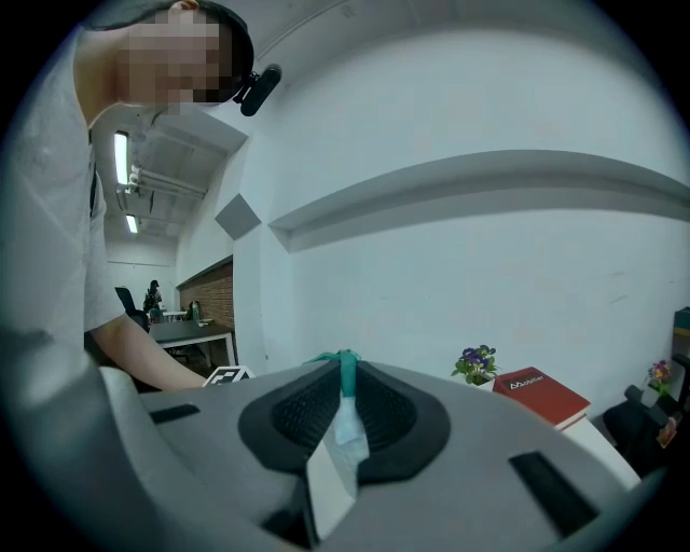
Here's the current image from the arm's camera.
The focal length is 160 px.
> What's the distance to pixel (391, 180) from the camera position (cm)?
55.1cm
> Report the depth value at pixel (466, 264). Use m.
0.514m
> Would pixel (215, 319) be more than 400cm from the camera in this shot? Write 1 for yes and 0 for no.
0
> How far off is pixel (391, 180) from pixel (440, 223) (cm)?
24.8cm
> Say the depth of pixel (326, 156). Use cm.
65.9cm
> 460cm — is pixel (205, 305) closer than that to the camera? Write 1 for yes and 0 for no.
1
